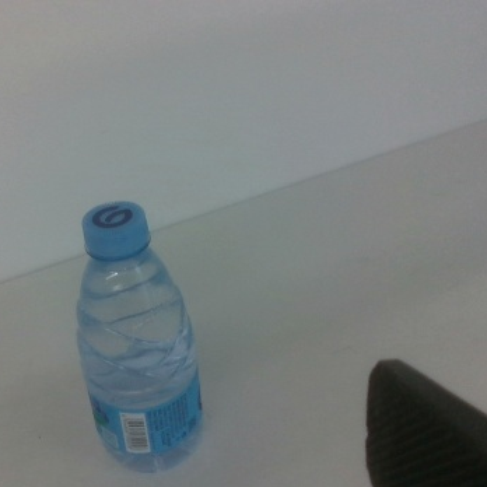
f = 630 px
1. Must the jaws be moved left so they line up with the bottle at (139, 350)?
Yes.
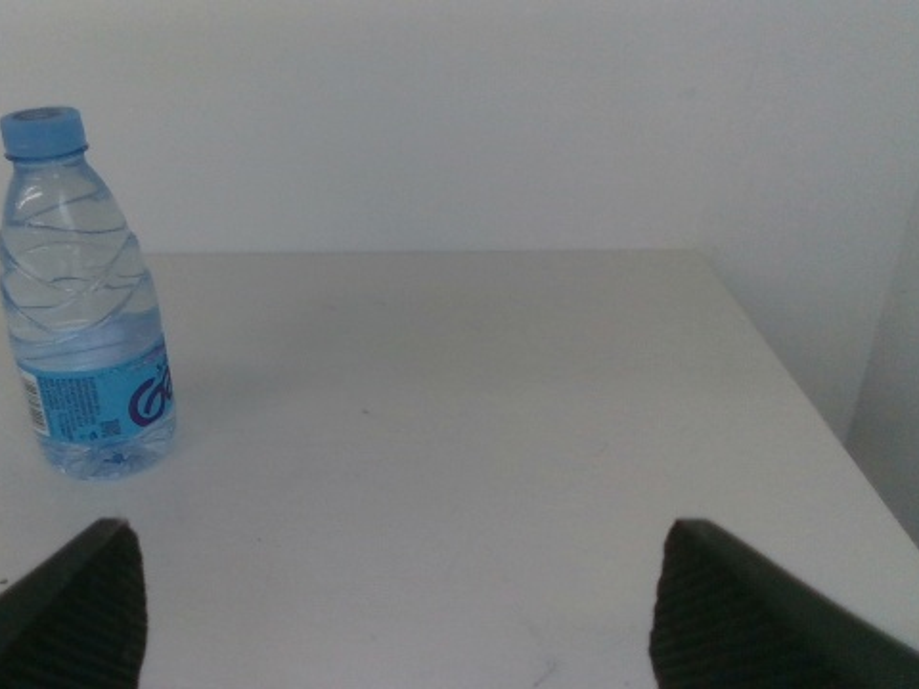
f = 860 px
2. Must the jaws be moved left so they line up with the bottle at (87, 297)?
Yes.
